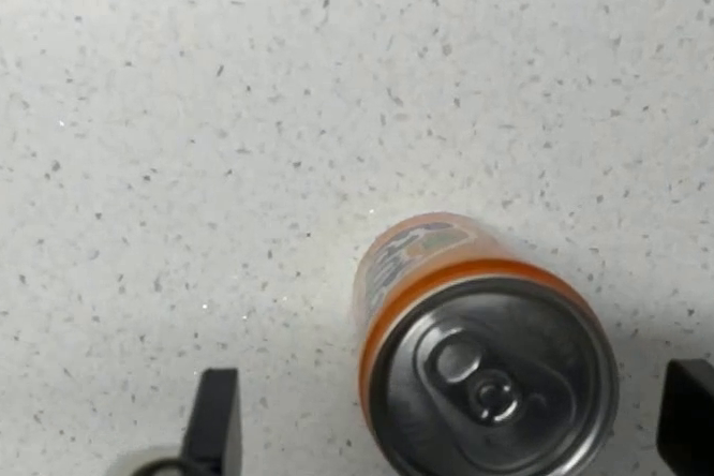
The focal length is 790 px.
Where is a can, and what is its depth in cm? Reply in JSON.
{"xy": [485, 354], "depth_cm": 16.7}
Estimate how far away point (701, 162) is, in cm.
25.7
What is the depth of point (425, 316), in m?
0.166
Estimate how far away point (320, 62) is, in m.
0.256
